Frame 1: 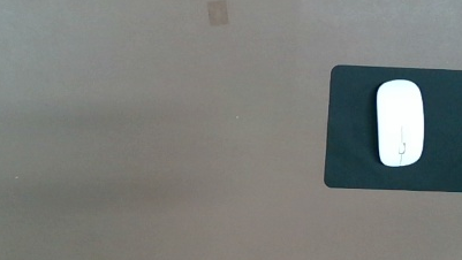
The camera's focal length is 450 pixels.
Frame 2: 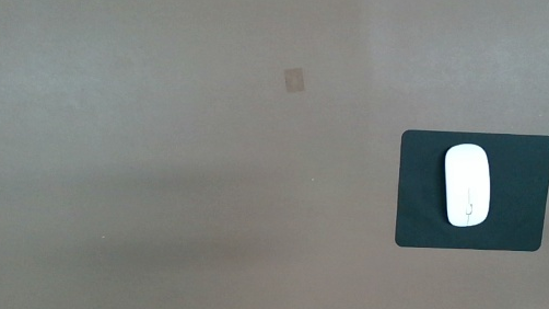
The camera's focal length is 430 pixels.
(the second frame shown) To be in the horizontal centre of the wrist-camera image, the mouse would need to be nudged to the left.
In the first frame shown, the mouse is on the right.
